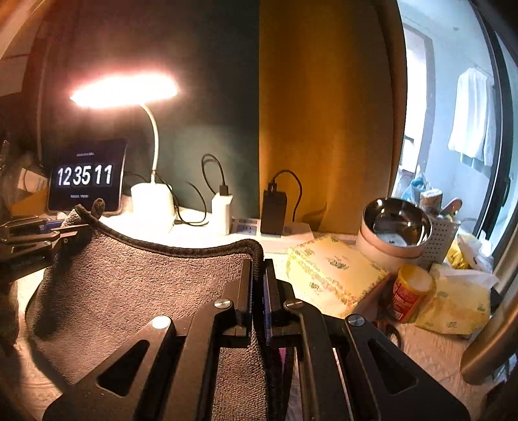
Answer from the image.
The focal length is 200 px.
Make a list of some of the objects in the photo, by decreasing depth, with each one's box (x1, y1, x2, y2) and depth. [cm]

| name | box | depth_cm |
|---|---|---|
| white power adapter | [131, 183, 176, 233] | 35.3 |
| white power strip | [231, 218, 314, 253] | 34.8 |
| white desk lamp | [70, 73, 177, 231] | 34.7 |
| black power adapter | [260, 183, 287, 235] | 31.7 |
| white power adapter | [209, 192, 233, 235] | 31.6 |
| metal bowl | [361, 198, 432, 258] | 25.9 |
| yellow tissue pack | [286, 236, 389, 320] | 21.8 |

